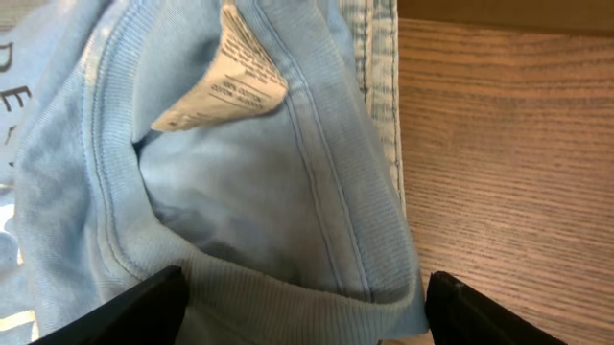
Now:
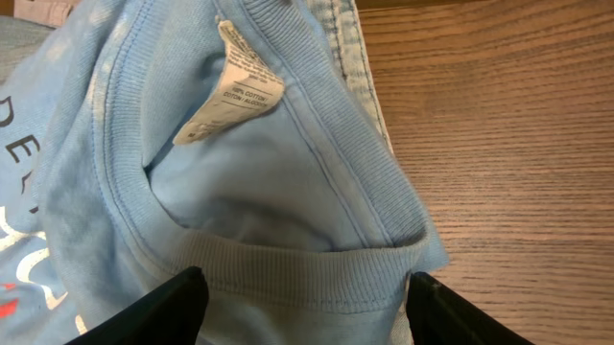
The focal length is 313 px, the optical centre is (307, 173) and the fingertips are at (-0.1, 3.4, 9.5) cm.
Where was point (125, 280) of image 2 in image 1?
[85, 258]
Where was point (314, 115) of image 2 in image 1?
[317, 127]
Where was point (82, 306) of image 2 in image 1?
[30, 276]
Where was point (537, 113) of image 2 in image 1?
[579, 172]
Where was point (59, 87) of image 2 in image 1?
[56, 44]
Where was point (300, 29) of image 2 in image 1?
[317, 29]
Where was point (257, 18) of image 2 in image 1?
[266, 7]
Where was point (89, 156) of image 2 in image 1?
[77, 121]
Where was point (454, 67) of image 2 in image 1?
[495, 101]
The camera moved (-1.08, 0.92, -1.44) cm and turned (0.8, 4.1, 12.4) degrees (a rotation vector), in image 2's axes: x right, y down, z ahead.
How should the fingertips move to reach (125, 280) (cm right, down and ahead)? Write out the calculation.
Match in image 1: (85, 258)
Lens distortion: small
Corrected for the turn = (85, 258) rotated by (-0.8, -4.1, -12.4) degrees = (74, 318)
Shift in x = 74 - 125 = -51 px
Pixels from centre = 74 - 307 = -233 px
Depth = (focal length * move right - pixels from centre * move ahead) / shift = (313 * (-1.08) - (-233) * (-1.44)) / (-51) = (-338.04 - 335.52) / (-51) = -673.56 / (-51) = 13.2 cm
Right of the camera: about -7.8 cm
Down from the camera: about 4.6 cm
From the fingertips = (right, down, depth) - fingertips = (-7.8, 4.6, 13.2) - (-0.1, 3.4, 9.5) = (-7.7, 1.2, 3.7) cm
Between the fingers? no
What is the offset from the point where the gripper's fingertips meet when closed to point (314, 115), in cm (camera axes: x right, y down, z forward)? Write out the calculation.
Match in image 1: (317, 127)
Lens distortion: small
Corrected for the turn = (317, 127) rotated by (-0.8, -4.1, -12.4) degrees = (285, 133)
Shift in x = 285 - 314 = -29 px
Pixels from centre = 285 - 307 = -22 px
Depth = (focal length * move right - pixels from centre * move ahead) / shift = (313 * (-1.08) - (-22) * (-1.44)) / (-29) = (-338.04 - 31.68) / (-29) = -369.72 / (-29) = 12.7 cm
Right of the camera = (x - centre x) * depth / focal length = (314 - 307) * 12.7 / 313 = 0.3 cm
Down from the camera = (y - centre y) * depth / focal length = (115 - 173) * 12.7 / 313 = -2.4 cm
From the fingertips = (right, down, depth) - fingertips = (0.3, -2.4, 12.7) - (-0.1, 3.4, 9.5) = (0.4, -5.8, 3.2) cm
Between the fingers? no
